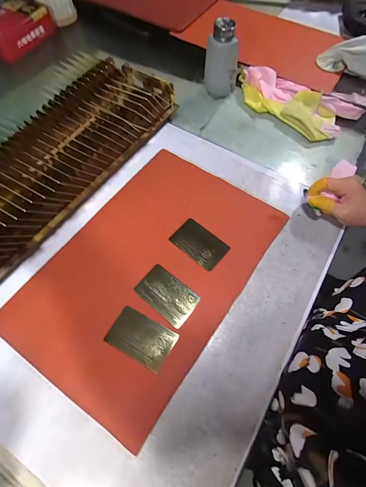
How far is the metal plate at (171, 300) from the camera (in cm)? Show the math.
Endpoints: (145, 275), (190, 315)
True span: about 8.5 cm
Span in the image = sqrt((190 - 145)^2 + (315 - 275)^2) = 60 px
Focal length: about 270 px
Depth = focal length * true span / span in the image = 270 * 8.5 / 60 = 38.2 cm
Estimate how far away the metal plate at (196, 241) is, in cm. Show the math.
Endpoints: (178, 228), (220, 260)
True span: about 8.2 cm
Span in the image = sqrt((220 - 178)^2 + (260 - 228)^2) = 53 px
Depth = focal length * true span / span in the image = 270 * 8.2 / 53 = 41.8 cm
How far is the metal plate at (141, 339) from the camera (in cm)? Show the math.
Endpoints: (114, 321), (169, 354)
True span: about 8.5 cm
Span in the image = sqrt((169 - 114)^2 + (354 - 321)^2) = 64 px
Depth = focal length * true span / span in the image = 270 * 8.5 / 64 = 35.9 cm
